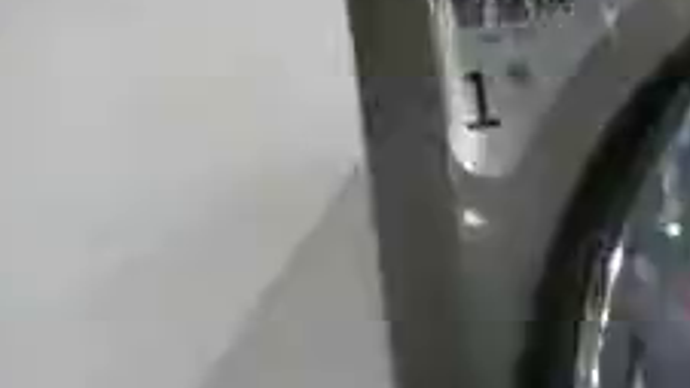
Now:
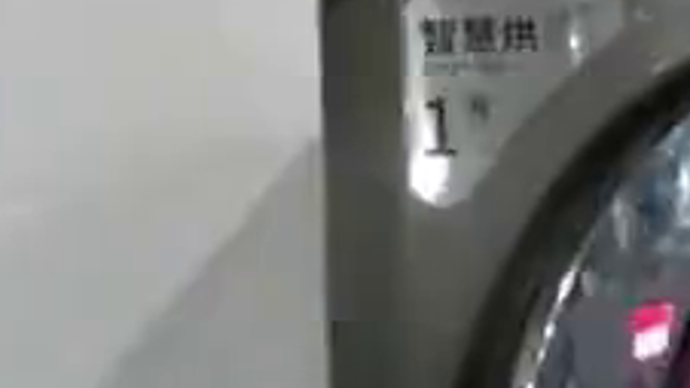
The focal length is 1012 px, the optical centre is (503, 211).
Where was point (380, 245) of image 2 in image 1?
[431, 221]
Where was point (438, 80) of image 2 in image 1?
[473, 52]
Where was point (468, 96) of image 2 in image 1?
[505, 65]
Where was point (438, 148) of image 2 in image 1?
[480, 120]
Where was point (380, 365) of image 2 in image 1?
[443, 346]
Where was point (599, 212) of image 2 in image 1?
[646, 171]
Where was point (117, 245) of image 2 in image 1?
[174, 288]
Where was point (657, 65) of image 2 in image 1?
out of view
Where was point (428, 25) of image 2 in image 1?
out of view
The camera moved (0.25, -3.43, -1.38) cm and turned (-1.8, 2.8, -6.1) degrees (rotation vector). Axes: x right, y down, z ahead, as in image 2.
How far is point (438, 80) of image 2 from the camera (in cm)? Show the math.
Match in image 1: (473, 52)
Lens distortion: small
Without the rotation = (473, 52) rotated by (1.8, -2.8, 6.1) degrees = (442, 14)
Disparity in y = 14 - 80 = -66 px
Pixels from centre = 14 - 211 = -197 px
Depth = (focal length * move down - pixels from centre * move ahead) / disparity = (1012 * (-3.43) - (-197) * (-1.38)) / (-66) = (-3471.16 - 271.86) / (-66) = -3743.02 / (-66) = 56.7 cm
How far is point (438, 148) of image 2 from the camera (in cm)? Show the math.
Match in image 1: (480, 120)
Lens distortion: small
Without the rotation = (480, 120) rotated by (1.8, -2.8, 6.1) degrees = (442, 83)
Disparity in y = 83 - 148 = -65 px
Pixels from centre = 83 - 211 = -128 px
Depth = (focal length * move down - pixels from centre * move ahead) / disparity = (1012 * (-3.43) - (-128) * (-1.38)) / (-65) = (-3471.16 - 176.64) / (-65) = -3647.8 / (-65) = 56.1 cm
